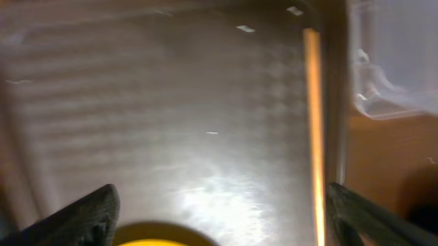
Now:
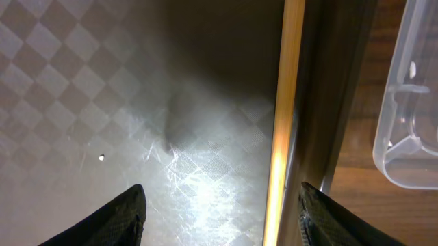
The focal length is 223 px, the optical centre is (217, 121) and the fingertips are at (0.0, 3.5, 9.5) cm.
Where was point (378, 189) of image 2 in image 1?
[368, 127]
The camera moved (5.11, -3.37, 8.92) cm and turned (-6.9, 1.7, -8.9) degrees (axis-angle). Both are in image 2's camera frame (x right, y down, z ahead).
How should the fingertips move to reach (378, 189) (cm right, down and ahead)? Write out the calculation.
Match in image 1: (368, 127)
Lens distortion: small
With the camera's turn undone = (368, 127) rotated by (6.9, -1.7, 8.9) degrees = (358, 123)
Disparity in y = 123 - 189 = -66 px
Pixels from centre = 123 - 121 = 2 px
Depth = (focal length * move down - pixels from centre * move ahead) / disparity = (223 * (-3.37) - 2 * 8.92) / (-66) = (-751.51 - 17.84) / (-66) = -769.35 / (-66) = 11.7 cm
Right of the camera: about 8.6 cm
Down from the camera: about 3.6 cm
From the fingertips = (right, down, depth) - fingertips = (8.6, 3.6, 11.7) - (0.0, 3.5, 9.5) = (8.6, 0.1, 2.2) cm
Between the fingers? no
